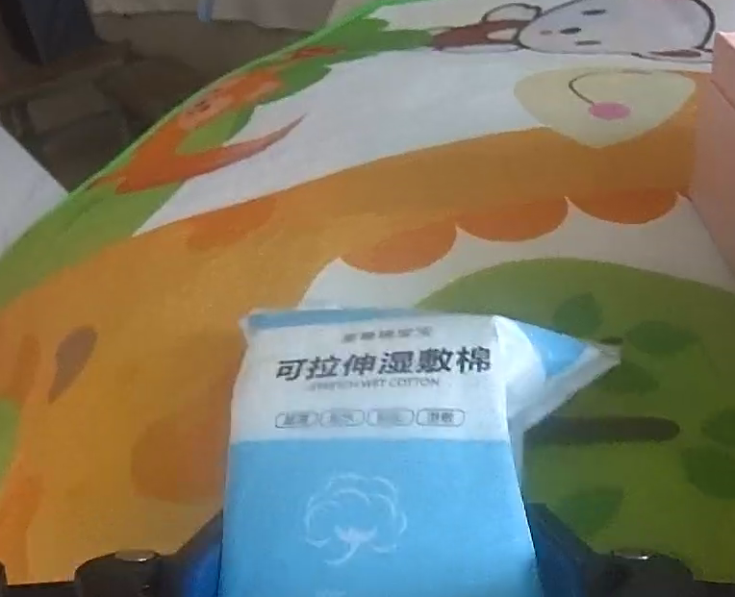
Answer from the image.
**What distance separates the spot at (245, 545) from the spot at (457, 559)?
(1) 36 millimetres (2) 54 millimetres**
1

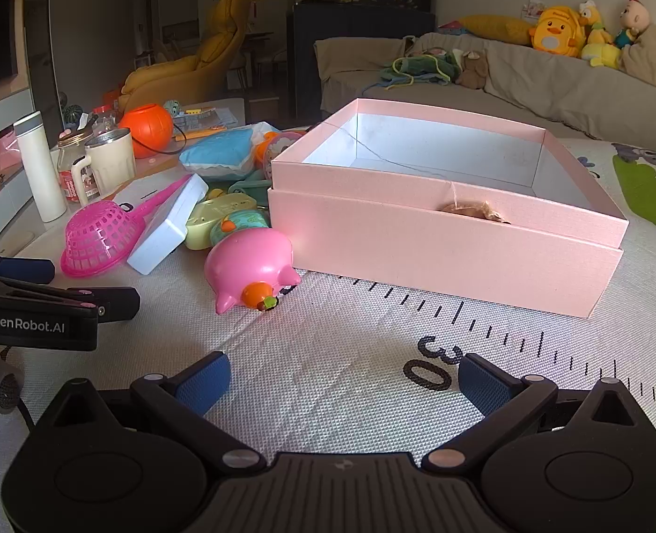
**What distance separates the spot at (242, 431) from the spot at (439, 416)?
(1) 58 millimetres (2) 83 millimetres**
2

